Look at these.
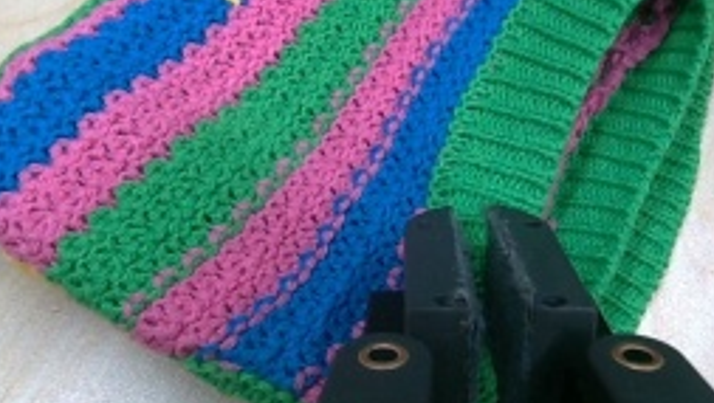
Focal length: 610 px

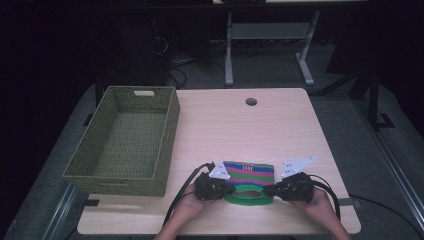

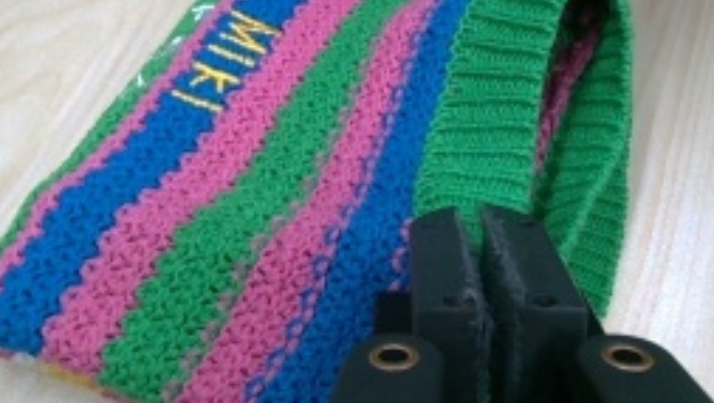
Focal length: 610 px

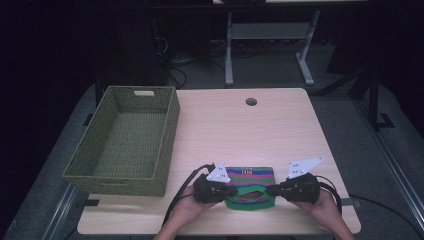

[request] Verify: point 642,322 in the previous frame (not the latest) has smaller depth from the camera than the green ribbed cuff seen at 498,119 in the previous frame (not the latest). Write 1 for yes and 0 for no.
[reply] 0
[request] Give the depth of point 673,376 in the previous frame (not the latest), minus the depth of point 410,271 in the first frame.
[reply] -2.0 centimetres.
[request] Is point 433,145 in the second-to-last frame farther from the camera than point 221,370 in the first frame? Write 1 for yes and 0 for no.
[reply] 1
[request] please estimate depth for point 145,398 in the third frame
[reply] Roughly 10.0 centimetres.
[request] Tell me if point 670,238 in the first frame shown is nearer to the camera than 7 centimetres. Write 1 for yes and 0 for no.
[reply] 0
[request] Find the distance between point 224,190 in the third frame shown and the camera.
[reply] Roughly 12.6 centimetres.
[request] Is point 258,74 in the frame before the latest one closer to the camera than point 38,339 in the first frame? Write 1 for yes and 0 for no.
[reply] 0
